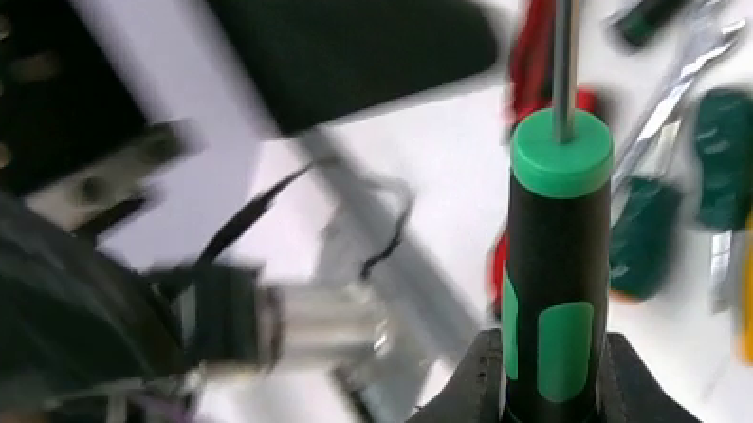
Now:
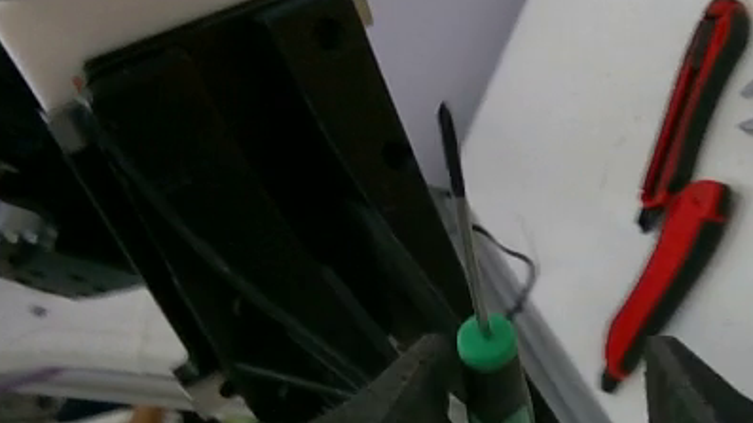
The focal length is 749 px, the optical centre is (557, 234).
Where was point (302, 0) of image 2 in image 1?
moved
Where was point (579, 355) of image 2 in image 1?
[465, 284]
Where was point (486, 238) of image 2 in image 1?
[356, 161]
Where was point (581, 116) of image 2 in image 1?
hidden
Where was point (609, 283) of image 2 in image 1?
[487, 204]
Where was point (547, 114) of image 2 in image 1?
hidden
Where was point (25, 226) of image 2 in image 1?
out of view
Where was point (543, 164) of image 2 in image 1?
hidden
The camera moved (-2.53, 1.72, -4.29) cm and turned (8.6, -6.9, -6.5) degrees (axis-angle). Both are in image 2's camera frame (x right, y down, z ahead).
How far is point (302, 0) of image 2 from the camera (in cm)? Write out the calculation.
Same point in image 1: it moved, so can't triangulate
Estimated depth ≈ 17.2 cm
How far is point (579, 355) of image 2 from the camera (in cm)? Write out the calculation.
Same point in image 1: (465, 284)
Lens distortion: small
With the camera's turn undone = (465, 284) rotated by (-8.6, 6.9, 6.5) degrees = (543, 392)
Disparity in y = 392 - 355 = 37 px
Pixels from centre = 392 - 234 = 158 px
Depth = (focal length × move down - pixels from centre × move ahead) / disparity = (749 × 1.72 - 158 × (-4.29)) / 37 = (1288.28 - (-677.82)) / 37 = 1966.1 / 37 = 53.1 cm
